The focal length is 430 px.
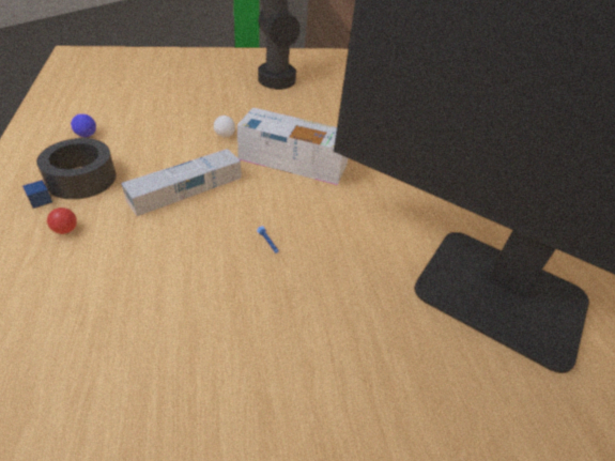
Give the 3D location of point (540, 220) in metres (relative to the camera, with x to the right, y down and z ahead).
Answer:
(0.287, -0.012, 0.534)

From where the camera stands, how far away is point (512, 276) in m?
0.612

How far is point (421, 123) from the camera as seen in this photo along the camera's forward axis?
0.552 metres

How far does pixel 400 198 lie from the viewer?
78.2 cm

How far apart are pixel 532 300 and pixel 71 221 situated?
0.678 meters

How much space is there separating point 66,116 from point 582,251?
0.944 meters

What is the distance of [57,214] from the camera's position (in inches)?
24.60

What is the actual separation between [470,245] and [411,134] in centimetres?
23.0

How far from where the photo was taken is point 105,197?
0.718m

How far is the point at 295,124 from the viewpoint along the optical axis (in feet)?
2.596

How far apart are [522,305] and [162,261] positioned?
1.698 ft

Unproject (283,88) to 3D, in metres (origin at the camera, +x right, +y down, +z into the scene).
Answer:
(-0.057, -0.348, 1.050)

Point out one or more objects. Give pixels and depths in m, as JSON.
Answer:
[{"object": "box", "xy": [181, 182], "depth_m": 0.704}, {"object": "ball", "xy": [83, 125], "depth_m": 0.809}, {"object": "monitor", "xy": [509, 131], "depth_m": 0.495}]

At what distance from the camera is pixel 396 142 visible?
589 millimetres

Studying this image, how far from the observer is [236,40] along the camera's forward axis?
8.421 ft

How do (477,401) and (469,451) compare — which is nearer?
(469,451)

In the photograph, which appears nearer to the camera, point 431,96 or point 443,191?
point 431,96

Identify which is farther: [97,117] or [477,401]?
[97,117]
